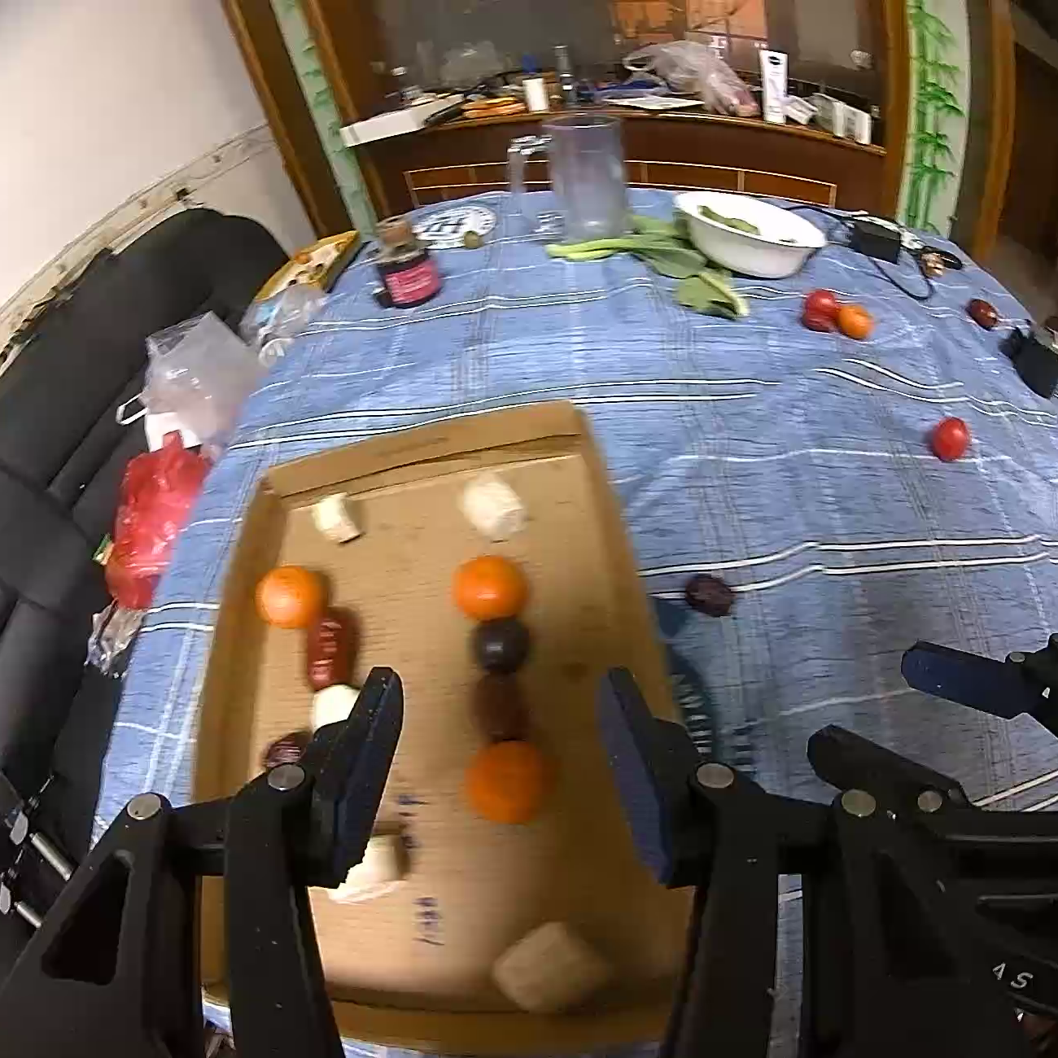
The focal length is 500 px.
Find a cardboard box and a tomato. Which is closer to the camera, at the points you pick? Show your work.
Cardboard box: at (410, 956), depth ≈ 15.6 cm
Tomato: at (491, 589), depth ≈ 22.5 cm
Compare the depths: 15.6 < 22.5
Closer to the camera: cardboard box
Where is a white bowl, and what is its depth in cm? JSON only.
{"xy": [771, 255], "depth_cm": 34.5}
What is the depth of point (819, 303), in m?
0.329
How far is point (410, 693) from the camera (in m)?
0.227
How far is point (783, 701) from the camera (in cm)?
19.4
